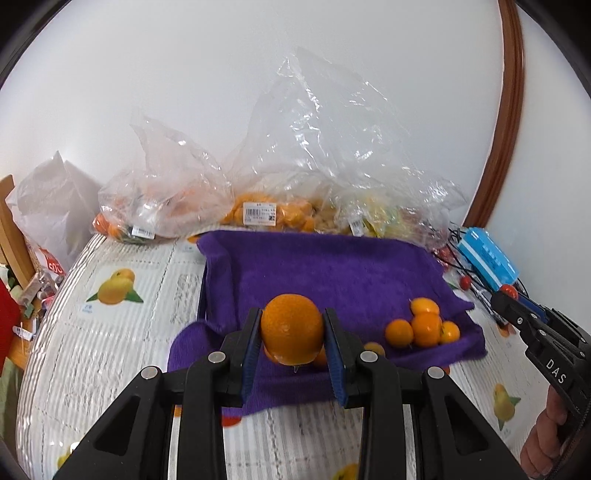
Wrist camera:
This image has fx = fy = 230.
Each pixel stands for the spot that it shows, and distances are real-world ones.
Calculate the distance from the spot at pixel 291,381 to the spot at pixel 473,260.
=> about 17.6 inches
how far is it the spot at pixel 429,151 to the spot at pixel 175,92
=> about 22.8 inches
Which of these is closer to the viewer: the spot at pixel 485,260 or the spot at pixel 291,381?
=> the spot at pixel 291,381
